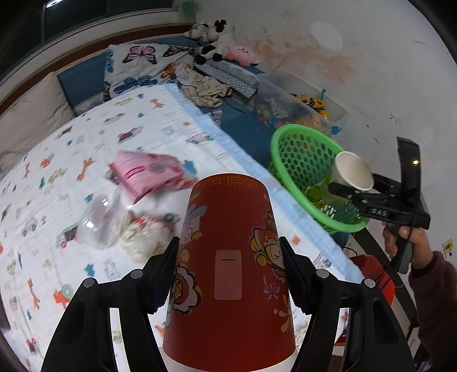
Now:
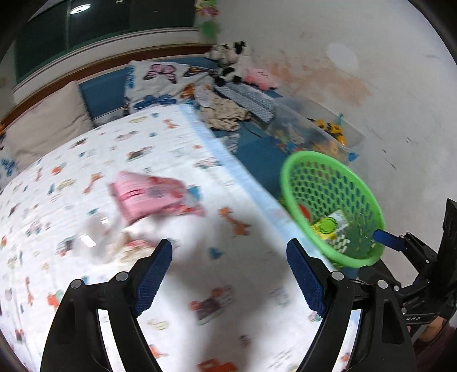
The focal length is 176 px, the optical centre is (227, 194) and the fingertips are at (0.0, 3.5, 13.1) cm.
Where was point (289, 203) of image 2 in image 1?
[279, 172]
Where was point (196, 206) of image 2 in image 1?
[194, 179]
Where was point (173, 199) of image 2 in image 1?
[174, 173]
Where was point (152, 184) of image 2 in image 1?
[152, 161]
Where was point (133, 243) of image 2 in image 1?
[138, 221]
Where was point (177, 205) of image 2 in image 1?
[177, 178]
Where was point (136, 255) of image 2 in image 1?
[142, 233]
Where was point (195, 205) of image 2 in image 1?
[193, 179]
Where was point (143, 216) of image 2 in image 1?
[147, 192]
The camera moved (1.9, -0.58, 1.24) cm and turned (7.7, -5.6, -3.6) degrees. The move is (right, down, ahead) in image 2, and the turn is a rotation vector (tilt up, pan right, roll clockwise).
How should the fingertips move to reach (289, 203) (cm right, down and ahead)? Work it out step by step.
Same point in image 1: (279, 172)
Lens distortion: too large to triangulate
Depth by eye ≈ 24.7 cm
Right of the camera ≈ 9.0 cm
Down from the camera ≈ 1.3 cm
From the fingertips = (right, down, depth) - fingertips = (9.0, 1.3, 24.7) - (0.0, 3.5, 13.1) = (9.0, -2.2, 11.6) cm
Between the fingers? no
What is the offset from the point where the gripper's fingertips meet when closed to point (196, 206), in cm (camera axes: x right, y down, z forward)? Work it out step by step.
Same point in image 1: (194, 179)
Lens distortion: small
Corrected for the turn = (194, 179) rotated by (-7.7, 5.6, 3.6) degrees = (212, 201)
Shift in x = 212 - 196 = 16 px
Pixels from centre = 212 - 227 = -15 px
Depth = (focal length * move right - pixels from centre * move ahead) / shift = (176 * 1.9 - (-15) * 1.24) / 16 = (334.4 - (-18.6)) / 16 = 353 / 16 = 22.1 cm
Right of the camera = (x - centre x) * depth / focal length = (196 - 227) * 22.1 / 176 = -3.9 cm
Down from the camera = (y - centre y) * depth / focal length = (206 - 194) * 22.1 / 176 = 1.5 cm
From the fingertips = (right, down, depth) - fingertips = (-3.9, 1.5, 22.1) - (0.0, 3.5, 13.1) = (-3.9, -2.0, 9.0) cm
Between the fingers? no
